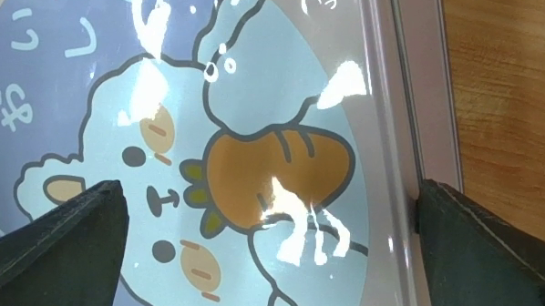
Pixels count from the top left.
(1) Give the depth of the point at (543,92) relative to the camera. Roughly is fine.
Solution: approximately 7 inches
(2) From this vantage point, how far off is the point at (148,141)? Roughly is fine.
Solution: approximately 7 inches
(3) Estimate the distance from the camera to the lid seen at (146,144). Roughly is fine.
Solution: approximately 7 inches
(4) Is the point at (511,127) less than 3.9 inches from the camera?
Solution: nope
